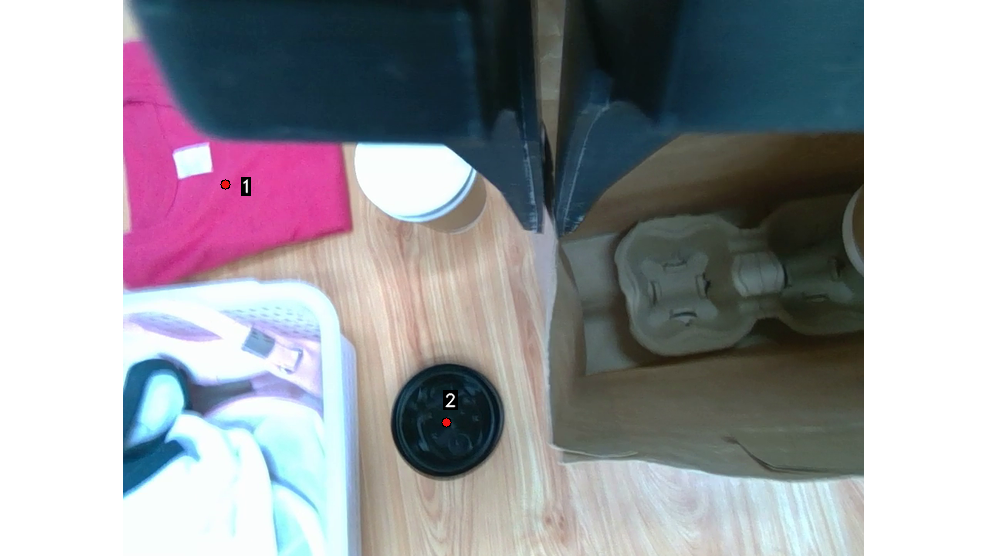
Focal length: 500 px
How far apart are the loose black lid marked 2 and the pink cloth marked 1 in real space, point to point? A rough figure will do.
Roughly 31 centimeters.
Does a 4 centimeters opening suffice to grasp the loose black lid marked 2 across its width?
No.
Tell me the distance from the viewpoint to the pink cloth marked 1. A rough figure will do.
Roughly 47 centimeters.
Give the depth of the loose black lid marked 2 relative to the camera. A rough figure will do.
Roughly 41 centimeters.
